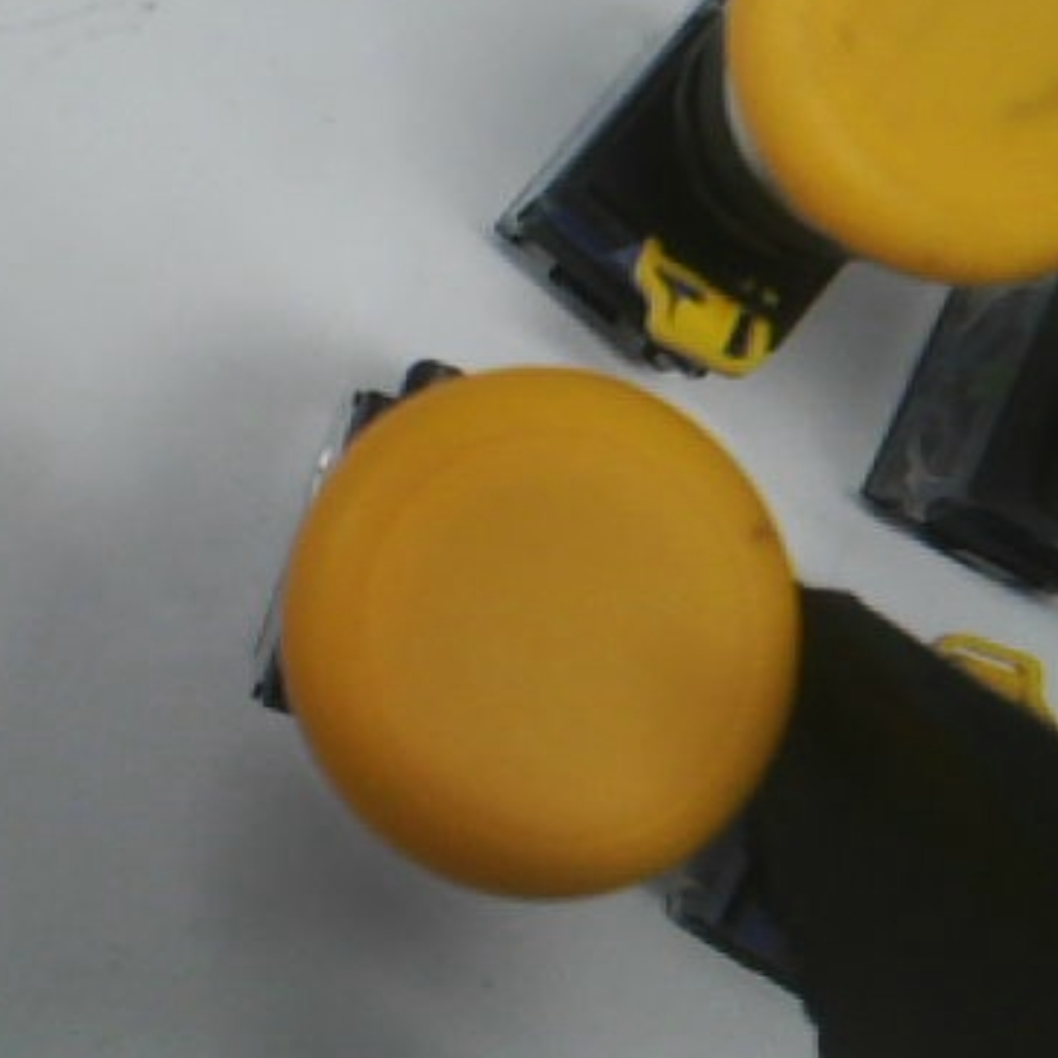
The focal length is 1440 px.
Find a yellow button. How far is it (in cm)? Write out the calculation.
Location: (542, 594)
Endpoints: (540, 369), (540, 895)
Size in pixels = 895 - 369 = 526 px
True size: about 3.8 cm
Depth = focal length * true size / size in pixels = 1440 * 3.8 / 526 = 10.4 cm
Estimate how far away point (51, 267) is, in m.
0.178
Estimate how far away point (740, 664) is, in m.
0.105
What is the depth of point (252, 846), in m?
0.175
